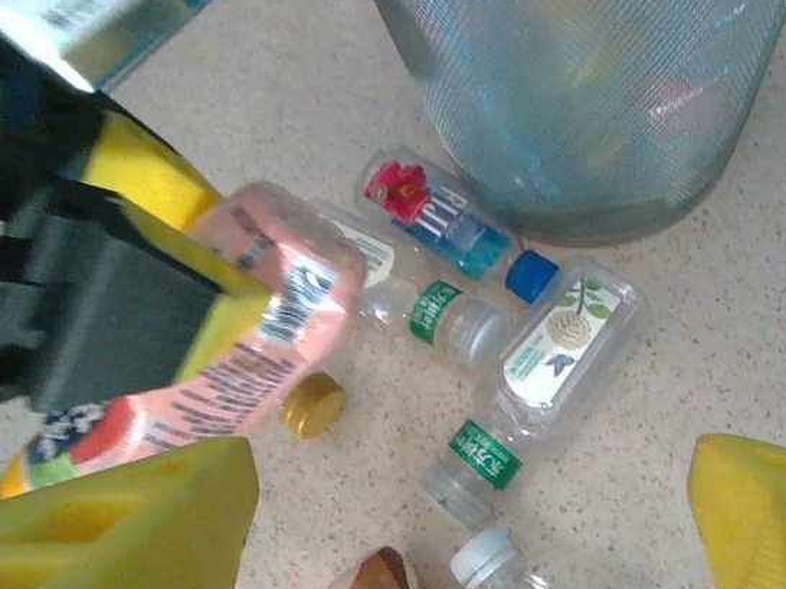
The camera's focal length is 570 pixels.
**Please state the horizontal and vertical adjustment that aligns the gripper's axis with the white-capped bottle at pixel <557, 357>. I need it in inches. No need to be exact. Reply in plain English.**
It's 2 in to the right and 4 in down in the gripper's frame.

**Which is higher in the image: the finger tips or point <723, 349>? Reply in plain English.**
Point <723, 349> is higher in the image.

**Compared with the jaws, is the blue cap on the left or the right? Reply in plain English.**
Confirmed: right.

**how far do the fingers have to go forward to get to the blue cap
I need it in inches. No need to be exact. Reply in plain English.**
About 10 in, forward only.

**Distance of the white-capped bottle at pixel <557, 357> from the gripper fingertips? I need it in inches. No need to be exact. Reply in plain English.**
About 9 in straight-line.

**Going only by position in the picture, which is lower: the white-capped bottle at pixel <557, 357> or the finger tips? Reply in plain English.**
The finger tips are lower in the picture.

